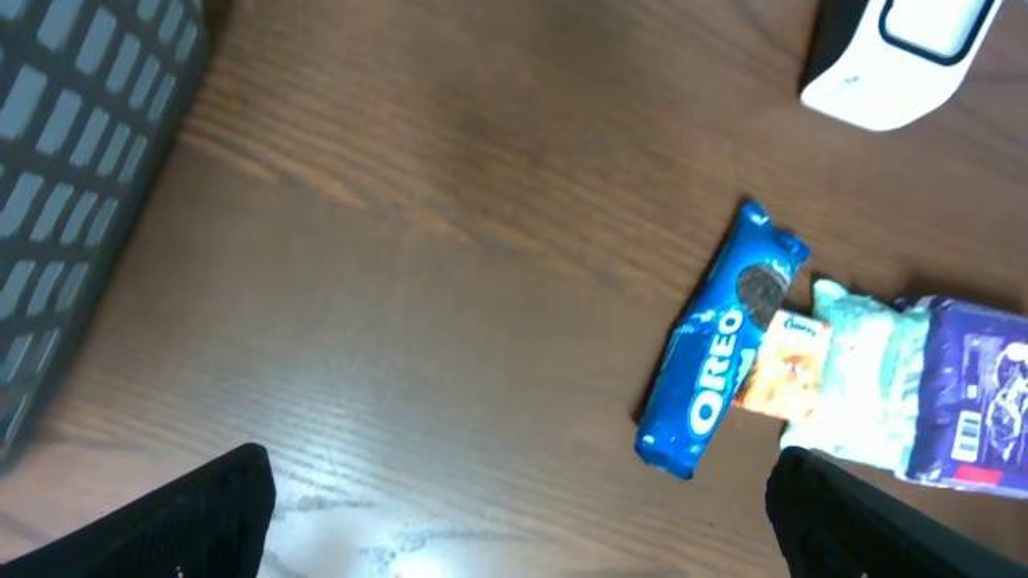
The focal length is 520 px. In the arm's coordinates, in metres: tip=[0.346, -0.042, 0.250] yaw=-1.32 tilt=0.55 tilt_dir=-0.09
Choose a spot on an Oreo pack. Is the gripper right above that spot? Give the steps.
Oreo pack: pixel (718, 341)
Where the gripper would land: (438, 361)
Error right in the image ≈ 0.184 m
Error up in the image ≈ 0.016 m
Image right, in the arm's axes = (cos(yaw), sin(yaw)) = (cos(-1.32), sin(-1.32)) = (0.248, -0.969)
Image up, in the arm's axes = (-sin(yaw), cos(yaw)) = (0.969, 0.248)
Move = error right × image right + error up × image up = 0.184 × (0.248, -0.969) + 0.016 × (0.969, 0.248) = (0.061, -0.174) m
New position = tip + move = (0.346, -0.042) + (0.061, -0.174) = (0.407, -0.216) m
Distance to move = √(0.061² + (-0.174)²) = 0.184 m
Lined up (within 0.02 m)? 0.184 ≥ 0.02, so no
